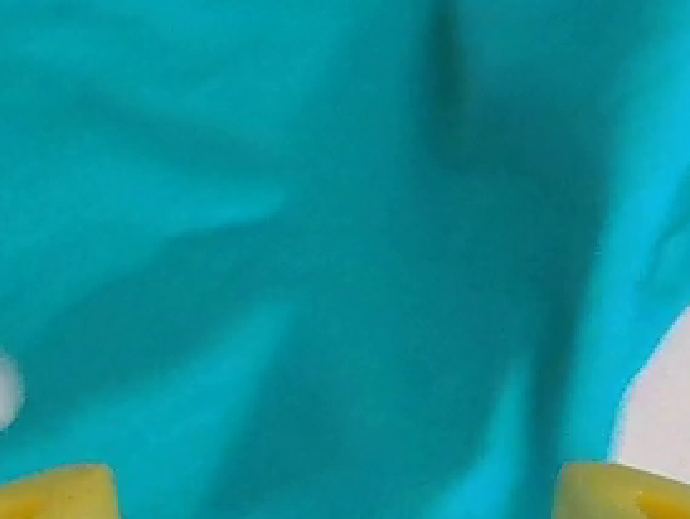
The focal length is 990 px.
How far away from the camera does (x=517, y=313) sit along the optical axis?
203mm

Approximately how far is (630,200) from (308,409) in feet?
0.24

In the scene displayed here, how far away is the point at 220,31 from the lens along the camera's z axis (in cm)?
20.0

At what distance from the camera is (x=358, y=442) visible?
0.20 metres

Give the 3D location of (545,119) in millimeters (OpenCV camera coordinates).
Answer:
(41, -29, 202)

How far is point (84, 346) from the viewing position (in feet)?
0.58

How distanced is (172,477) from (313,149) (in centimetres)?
7.0

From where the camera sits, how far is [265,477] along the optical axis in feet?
0.61

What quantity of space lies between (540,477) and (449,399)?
0.074 ft

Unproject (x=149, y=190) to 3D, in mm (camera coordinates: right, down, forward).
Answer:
(-37, -13, 187)

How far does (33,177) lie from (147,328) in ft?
0.11

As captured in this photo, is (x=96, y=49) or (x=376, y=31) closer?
(x=96, y=49)

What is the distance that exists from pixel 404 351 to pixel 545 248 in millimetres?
35

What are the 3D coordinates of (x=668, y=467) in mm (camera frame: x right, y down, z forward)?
(74, 47, 234)

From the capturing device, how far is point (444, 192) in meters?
0.21

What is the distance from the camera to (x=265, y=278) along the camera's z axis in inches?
7.60

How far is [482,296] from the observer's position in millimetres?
206

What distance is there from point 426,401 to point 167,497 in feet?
0.18

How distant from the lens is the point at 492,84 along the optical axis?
0.21 meters
